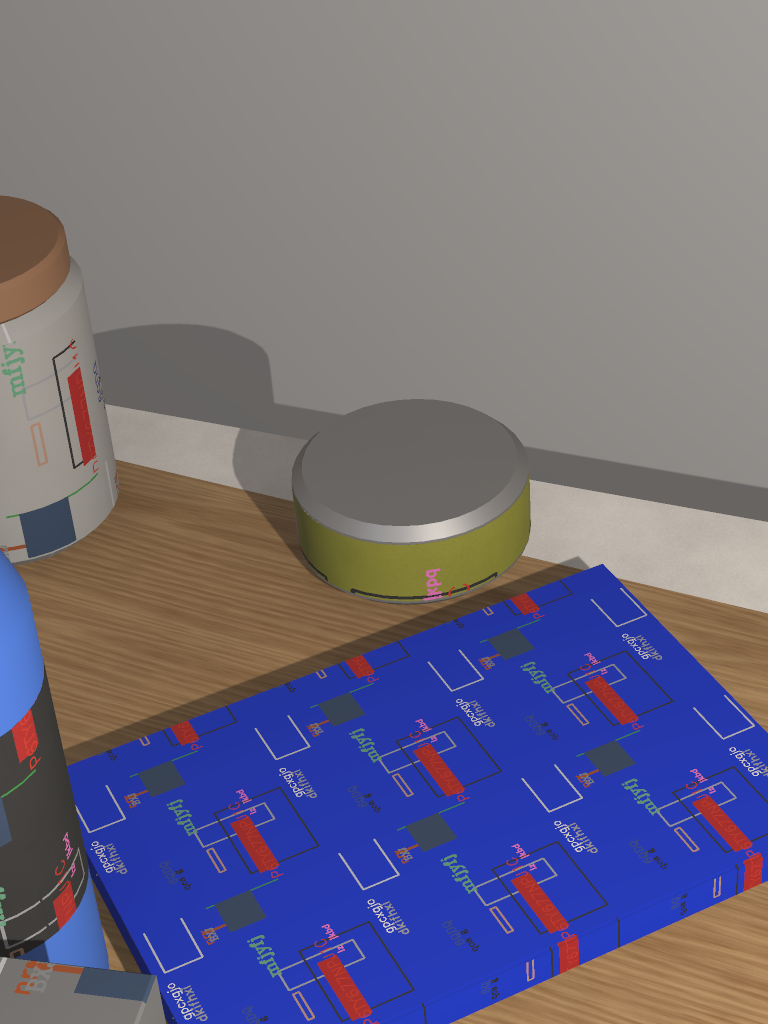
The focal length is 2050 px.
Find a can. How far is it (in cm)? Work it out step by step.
Pixel: (412, 501)
Edges: (294, 505), (529, 498)
Apparent size = sqrt((529 - 294)^2 + (505 - 498)^2) = 235 px
Physical size ≈ 8.3 cm
Distance = focal length * physical size / apparent size = 2050 * 8.3 / 235 = 72.4 cm
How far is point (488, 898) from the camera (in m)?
0.594
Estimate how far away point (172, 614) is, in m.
0.725
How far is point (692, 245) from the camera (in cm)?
100.3
